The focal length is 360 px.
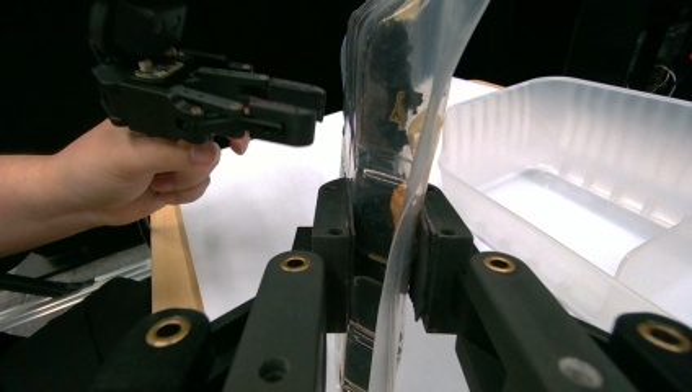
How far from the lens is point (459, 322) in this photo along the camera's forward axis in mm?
76

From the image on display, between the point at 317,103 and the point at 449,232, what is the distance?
184mm

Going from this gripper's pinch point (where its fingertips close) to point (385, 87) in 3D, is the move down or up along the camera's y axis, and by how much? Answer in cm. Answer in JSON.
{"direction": "up", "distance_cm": 2.9}

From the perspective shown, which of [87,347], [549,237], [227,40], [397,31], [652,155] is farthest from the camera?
[227,40]

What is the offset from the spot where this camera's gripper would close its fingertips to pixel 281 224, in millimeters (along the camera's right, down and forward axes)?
(-71, 22, 234)

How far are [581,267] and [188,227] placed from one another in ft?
1.117

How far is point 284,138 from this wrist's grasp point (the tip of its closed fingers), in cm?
12.1

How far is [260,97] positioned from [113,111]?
89 mm

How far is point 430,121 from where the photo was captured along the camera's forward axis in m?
0.075

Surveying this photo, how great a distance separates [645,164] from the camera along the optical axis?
0.276 m

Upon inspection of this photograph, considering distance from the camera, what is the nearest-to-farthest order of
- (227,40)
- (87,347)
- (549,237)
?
(549,237) → (87,347) → (227,40)

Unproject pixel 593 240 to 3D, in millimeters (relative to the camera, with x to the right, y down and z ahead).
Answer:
(193, 35, 274)

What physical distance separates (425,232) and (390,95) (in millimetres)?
31

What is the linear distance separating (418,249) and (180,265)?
0.991ft

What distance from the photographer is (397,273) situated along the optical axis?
0.276 ft

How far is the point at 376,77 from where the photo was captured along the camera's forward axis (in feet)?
0.237

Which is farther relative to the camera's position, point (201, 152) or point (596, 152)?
point (596, 152)

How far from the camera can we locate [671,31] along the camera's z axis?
1.440 m

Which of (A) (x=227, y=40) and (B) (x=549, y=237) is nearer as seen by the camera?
(B) (x=549, y=237)

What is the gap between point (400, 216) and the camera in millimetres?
82

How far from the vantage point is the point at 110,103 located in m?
0.203

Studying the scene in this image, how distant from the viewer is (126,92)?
19.5 cm

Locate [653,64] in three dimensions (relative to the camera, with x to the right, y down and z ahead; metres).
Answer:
(1.311, -0.558, 1.499)

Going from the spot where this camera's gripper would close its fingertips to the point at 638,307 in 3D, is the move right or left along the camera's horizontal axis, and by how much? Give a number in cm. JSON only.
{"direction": "right", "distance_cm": 13.8}

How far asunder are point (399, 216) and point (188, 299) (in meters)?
0.263

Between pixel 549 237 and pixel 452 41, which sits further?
pixel 549 237

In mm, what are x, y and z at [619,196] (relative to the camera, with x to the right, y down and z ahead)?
(233, 1, 299)
